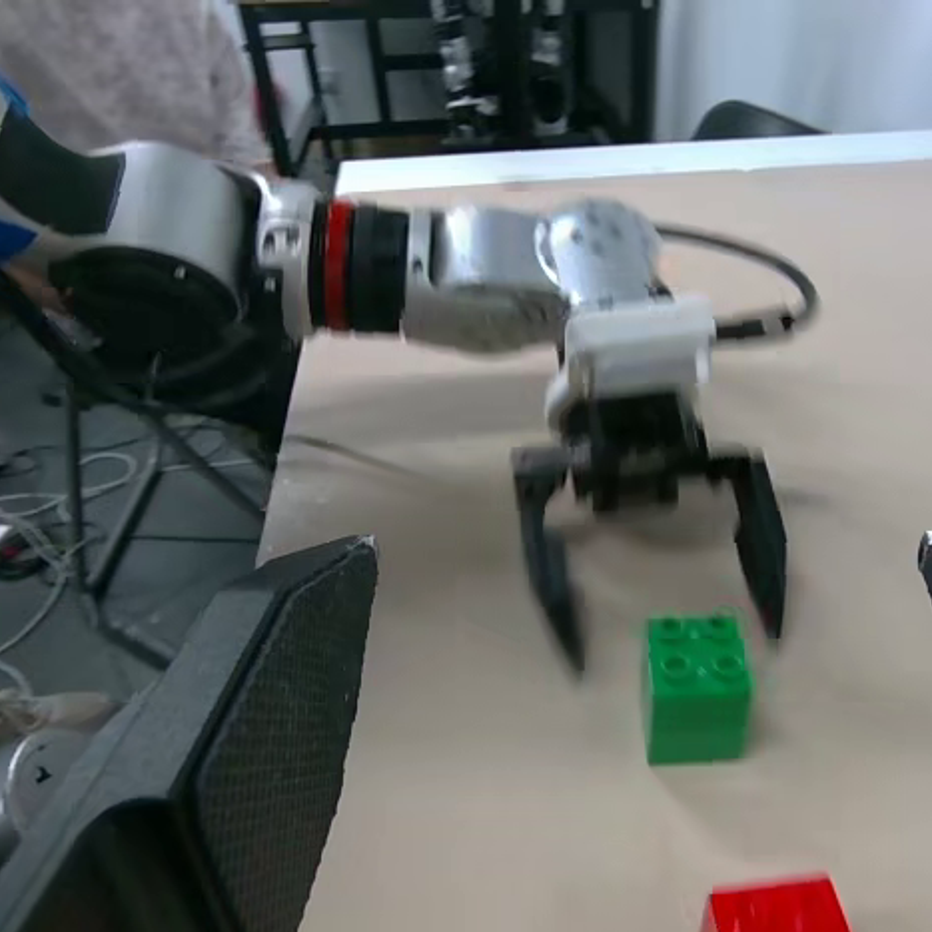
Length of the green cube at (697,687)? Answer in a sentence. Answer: It's 0.046 m long.
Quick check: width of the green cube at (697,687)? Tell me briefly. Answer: roughly 0.031 m
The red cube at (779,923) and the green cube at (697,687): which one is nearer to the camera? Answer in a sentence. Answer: It looks like the red cube is nearer.
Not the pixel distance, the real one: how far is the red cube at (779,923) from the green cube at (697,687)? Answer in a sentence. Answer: I'd say 0.066 m.
